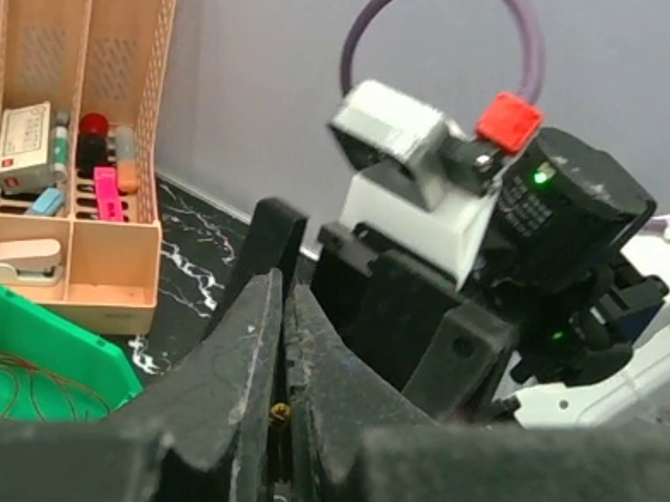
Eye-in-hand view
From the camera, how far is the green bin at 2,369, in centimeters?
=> 63.4 cm
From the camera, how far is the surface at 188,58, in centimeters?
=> 83.9 cm
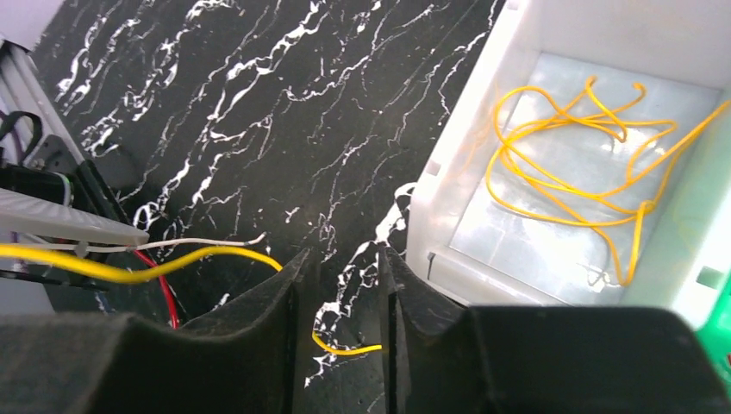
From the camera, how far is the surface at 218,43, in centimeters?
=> 37.2 cm
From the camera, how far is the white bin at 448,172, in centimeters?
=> 18.2 cm
